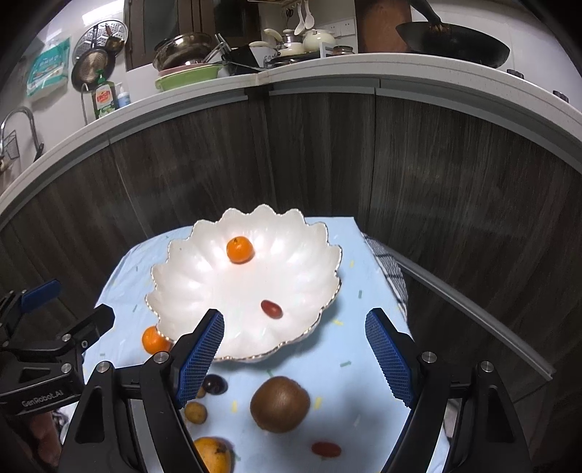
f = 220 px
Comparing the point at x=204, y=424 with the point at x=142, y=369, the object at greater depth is the point at x=204, y=424.
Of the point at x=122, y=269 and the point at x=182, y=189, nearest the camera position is the point at x=122, y=269.
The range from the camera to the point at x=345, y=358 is 9.6 inches.
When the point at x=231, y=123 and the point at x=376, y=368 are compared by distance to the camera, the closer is the point at x=376, y=368.
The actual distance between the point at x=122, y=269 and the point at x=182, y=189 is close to 10.7 inches.
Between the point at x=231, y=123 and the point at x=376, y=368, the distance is 25.3 inches.
